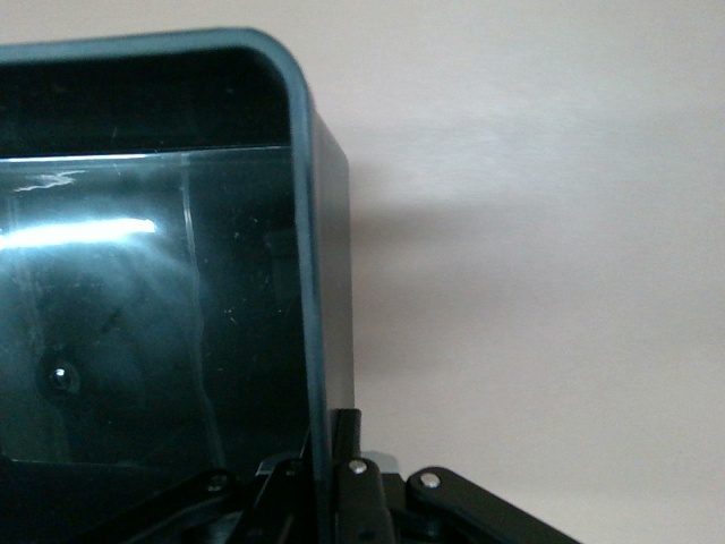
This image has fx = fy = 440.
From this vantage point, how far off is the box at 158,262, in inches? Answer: approximately 8.5 inches
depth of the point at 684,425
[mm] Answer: approximately 303 millimeters
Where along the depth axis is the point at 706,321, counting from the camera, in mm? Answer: approximately 289 millimeters
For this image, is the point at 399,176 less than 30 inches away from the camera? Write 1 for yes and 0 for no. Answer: 1
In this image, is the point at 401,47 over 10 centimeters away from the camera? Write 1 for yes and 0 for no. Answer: 1
